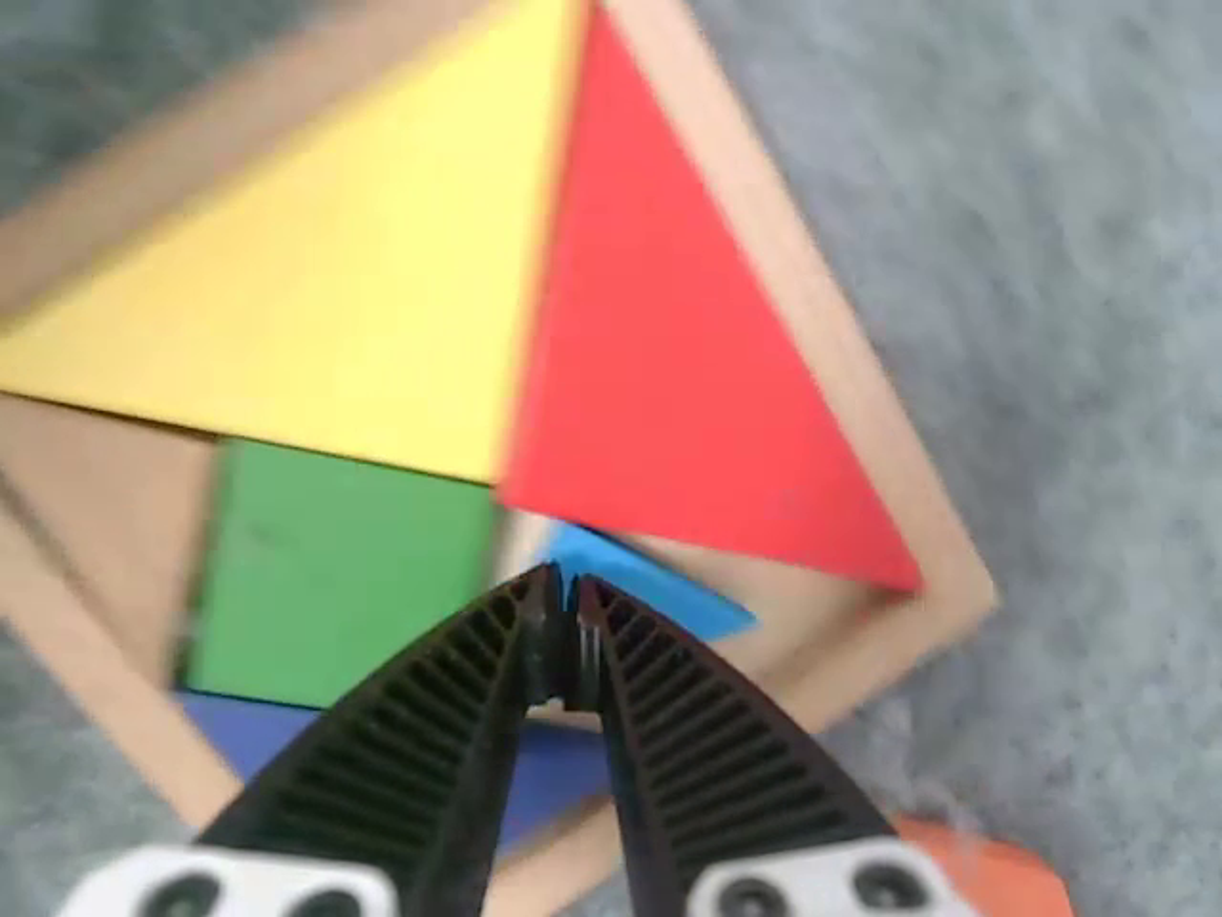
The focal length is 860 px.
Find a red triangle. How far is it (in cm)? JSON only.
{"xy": [669, 402], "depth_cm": 12.6}
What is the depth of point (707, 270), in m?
0.124
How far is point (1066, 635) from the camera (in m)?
0.154
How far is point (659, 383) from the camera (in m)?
0.125
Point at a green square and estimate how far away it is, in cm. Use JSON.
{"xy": [335, 575], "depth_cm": 12.0}
